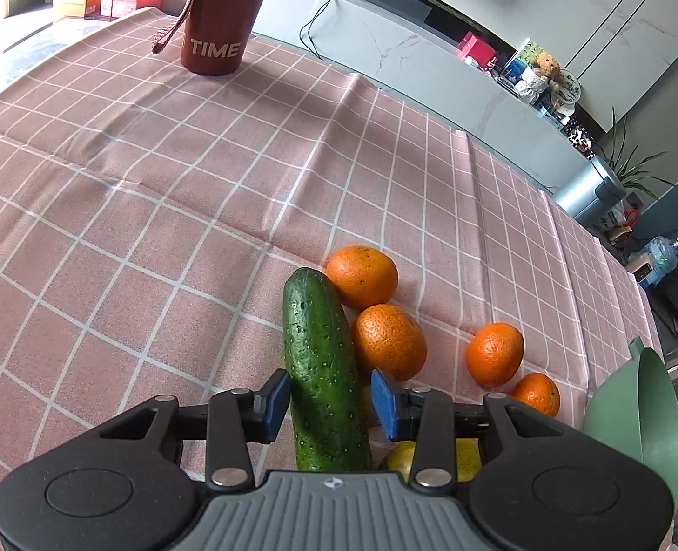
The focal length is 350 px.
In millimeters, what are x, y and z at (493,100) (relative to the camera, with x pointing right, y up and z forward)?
(729, 837, 1383)

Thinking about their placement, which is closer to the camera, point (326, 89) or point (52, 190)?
point (52, 190)

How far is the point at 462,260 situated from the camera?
0.30 m

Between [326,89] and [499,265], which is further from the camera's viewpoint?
[326,89]

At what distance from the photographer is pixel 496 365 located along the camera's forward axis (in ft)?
0.70

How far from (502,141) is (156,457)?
1.86 m

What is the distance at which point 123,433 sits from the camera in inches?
2.79

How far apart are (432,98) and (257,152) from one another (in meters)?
1.48

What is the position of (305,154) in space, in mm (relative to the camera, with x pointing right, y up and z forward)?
(-29, 106, 290)

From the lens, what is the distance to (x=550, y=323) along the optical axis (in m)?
0.32

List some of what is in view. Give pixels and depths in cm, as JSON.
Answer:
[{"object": "red TIME cup", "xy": [214, 30], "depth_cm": 26.4}, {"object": "cloth", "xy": [145, 167], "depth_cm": 21.7}, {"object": "green cucumber", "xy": [325, 377], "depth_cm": 15.7}]

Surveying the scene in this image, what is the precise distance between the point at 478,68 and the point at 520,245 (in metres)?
1.38

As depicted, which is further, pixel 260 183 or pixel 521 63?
pixel 521 63

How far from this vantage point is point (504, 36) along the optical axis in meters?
1.29

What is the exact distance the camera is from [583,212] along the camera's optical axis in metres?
1.34

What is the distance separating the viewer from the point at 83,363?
0.14m

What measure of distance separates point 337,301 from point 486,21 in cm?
182.1

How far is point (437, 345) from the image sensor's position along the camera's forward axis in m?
0.24
